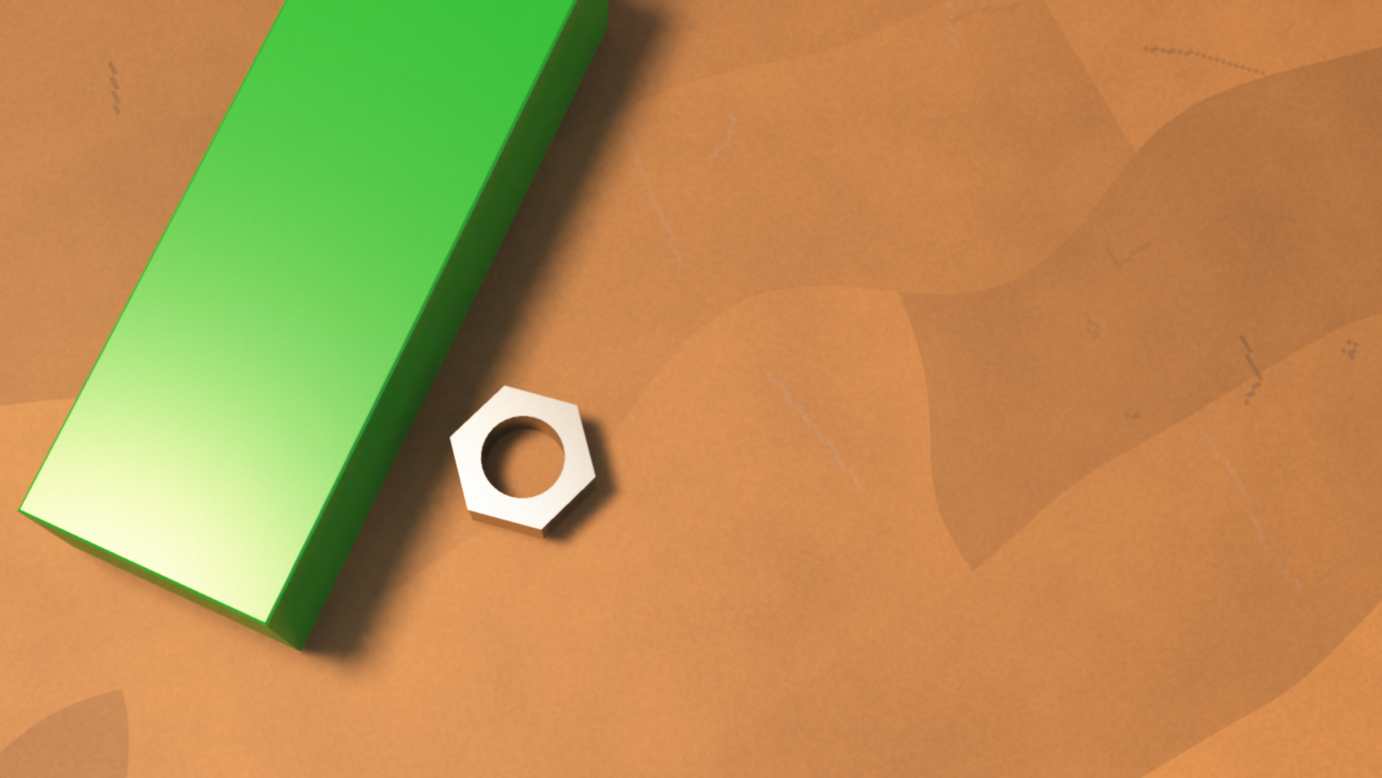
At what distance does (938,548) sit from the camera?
354mm

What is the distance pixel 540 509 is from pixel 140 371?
0.061m

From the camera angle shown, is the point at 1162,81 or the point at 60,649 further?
the point at 1162,81

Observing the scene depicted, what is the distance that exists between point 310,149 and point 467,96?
0.023 meters

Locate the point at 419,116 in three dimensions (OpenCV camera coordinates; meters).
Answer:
(-0.038, -0.038, 0.332)

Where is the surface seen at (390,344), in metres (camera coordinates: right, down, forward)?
(-0.042, -0.006, 0.325)

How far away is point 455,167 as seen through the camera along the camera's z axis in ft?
1.084

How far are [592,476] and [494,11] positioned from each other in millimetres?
69

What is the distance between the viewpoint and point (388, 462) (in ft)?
1.150

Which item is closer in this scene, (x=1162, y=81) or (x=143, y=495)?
(x=143, y=495)

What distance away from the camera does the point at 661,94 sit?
0.369 meters

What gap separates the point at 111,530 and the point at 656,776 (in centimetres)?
8.7

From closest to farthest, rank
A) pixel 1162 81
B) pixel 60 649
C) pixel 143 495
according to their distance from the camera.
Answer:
pixel 143 495, pixel 60 649, pixel 1162 81

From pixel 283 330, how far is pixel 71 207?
5.8cm

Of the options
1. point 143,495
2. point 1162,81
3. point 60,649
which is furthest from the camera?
point 1162,81

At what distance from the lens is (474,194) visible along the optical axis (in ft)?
1.081

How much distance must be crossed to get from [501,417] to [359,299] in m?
0.032

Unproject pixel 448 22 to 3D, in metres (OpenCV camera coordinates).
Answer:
(-0.035, -0.052, 0.335)

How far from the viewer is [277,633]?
12.82 inches

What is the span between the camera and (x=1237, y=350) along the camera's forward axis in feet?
1.187

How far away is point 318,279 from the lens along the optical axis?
0.326 meters

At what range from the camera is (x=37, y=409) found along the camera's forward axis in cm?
35.6

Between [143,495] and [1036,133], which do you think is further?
[1036,133]
